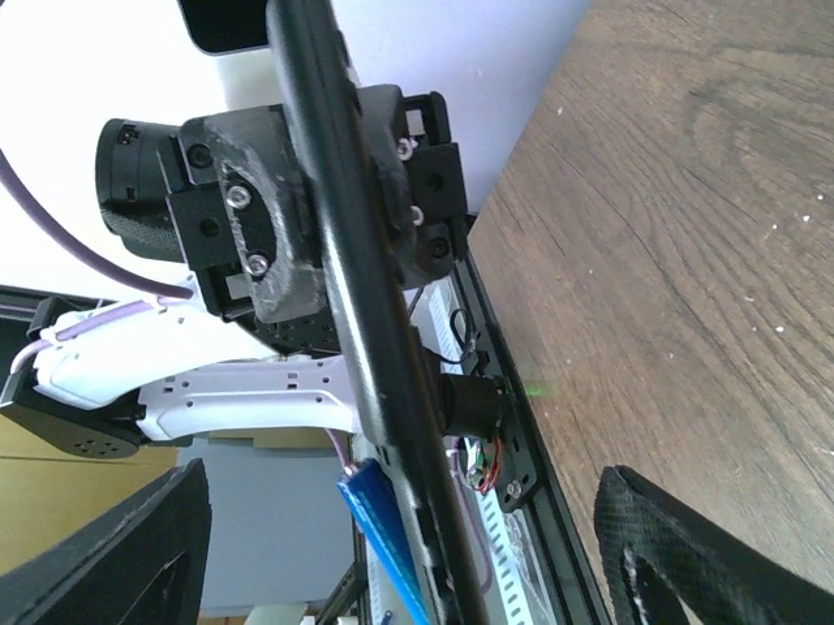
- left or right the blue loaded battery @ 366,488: Left.
